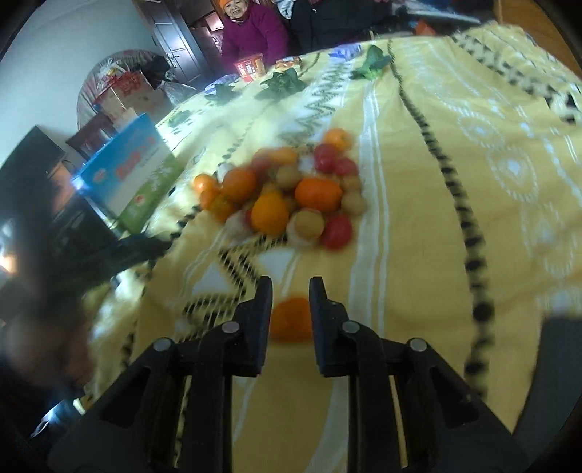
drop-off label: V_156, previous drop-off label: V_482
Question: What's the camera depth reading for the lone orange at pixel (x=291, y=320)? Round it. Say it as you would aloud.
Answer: fourteen centimetres

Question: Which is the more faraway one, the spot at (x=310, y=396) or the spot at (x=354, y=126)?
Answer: the spot at (x=354, y=126)

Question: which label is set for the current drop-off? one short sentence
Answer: The current drop-off label is V_156.

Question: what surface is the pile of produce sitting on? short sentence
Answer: It's sitting on a yellow patterned cloth.

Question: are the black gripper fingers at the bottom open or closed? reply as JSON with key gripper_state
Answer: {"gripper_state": "open"}

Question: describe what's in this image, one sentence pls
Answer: A dark gripper reaches toward a round orange item on a yellow patterned cloth, with a pile of mixed fruit or vegetables behind it and a person in purple at the far end.

